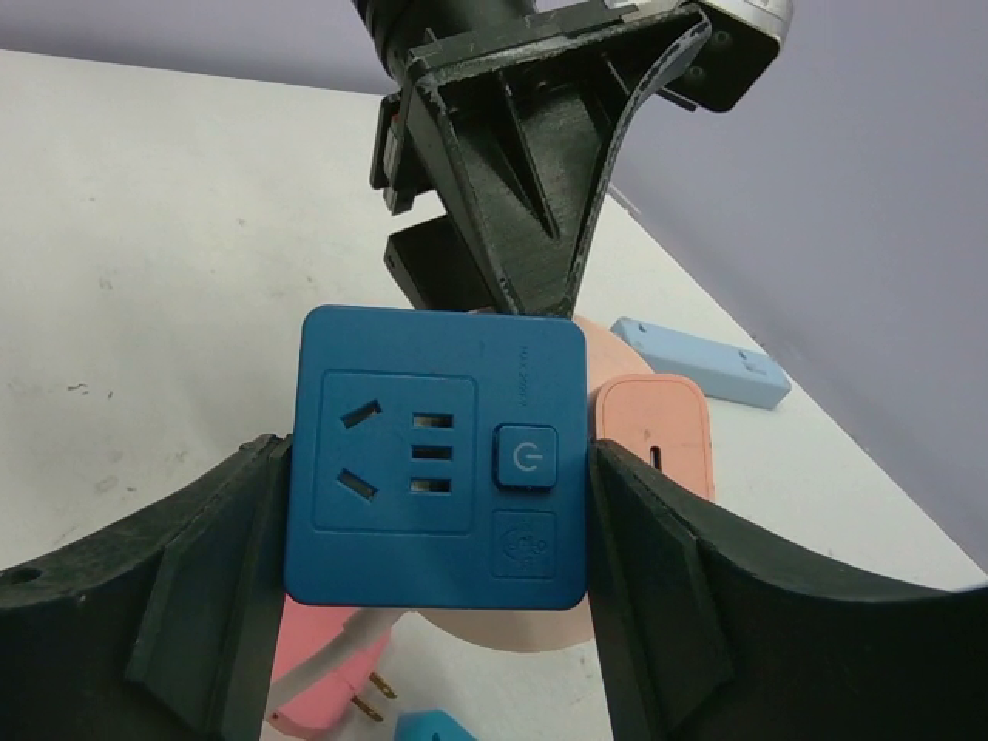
* **measured distance the blue cube socket at (437, 470) to the light blue plug at (738, 377):** 491 mm
* **farther item, the light blue plug at (738, 377) vs the blue cube socket at (437, 470):** the light blue plug
* **breadth of the blue cube socket at (437, 470):** 56 mm
